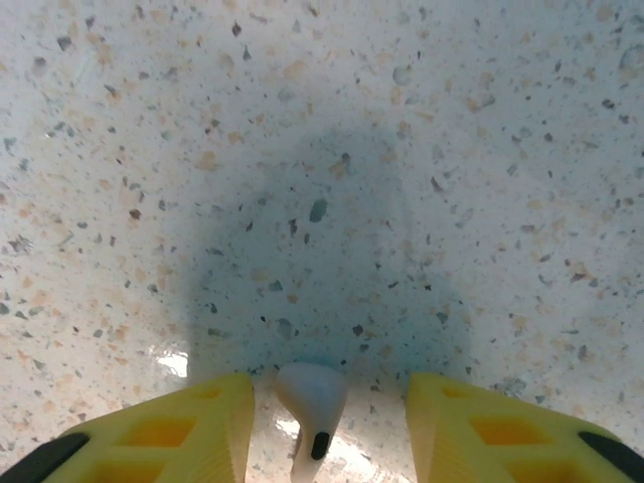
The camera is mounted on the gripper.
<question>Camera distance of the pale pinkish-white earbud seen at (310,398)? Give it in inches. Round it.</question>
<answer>3 inches</answer>
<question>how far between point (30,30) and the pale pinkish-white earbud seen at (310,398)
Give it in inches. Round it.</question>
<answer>4 inches</answer>
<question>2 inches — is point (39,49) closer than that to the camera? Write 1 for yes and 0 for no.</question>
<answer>0</answer>
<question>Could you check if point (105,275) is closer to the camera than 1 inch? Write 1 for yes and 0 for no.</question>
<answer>0</answer>
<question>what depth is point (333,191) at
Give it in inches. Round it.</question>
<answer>3 inches</answer>
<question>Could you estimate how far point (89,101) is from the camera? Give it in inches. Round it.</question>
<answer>3 inches</answer>
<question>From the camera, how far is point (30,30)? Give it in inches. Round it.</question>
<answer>3 inches</answer>
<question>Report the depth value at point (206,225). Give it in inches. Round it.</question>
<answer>3 inches</answer>
